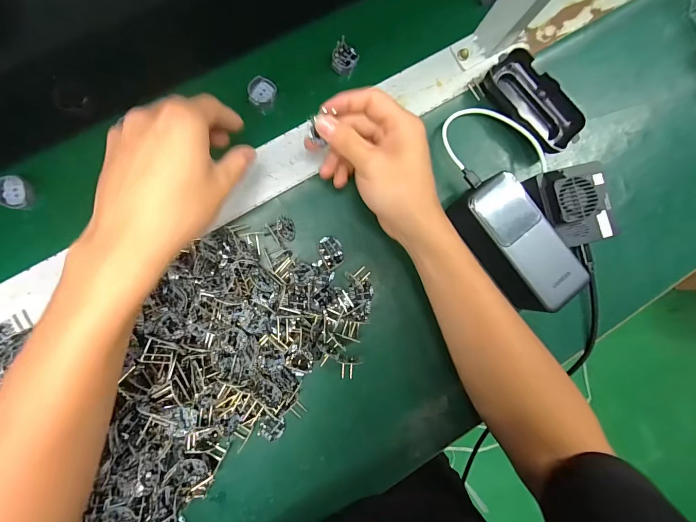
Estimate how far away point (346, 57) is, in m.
0.35
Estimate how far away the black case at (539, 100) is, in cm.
36.6
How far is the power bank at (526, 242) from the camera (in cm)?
33.9
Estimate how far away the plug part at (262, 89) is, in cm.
35.4
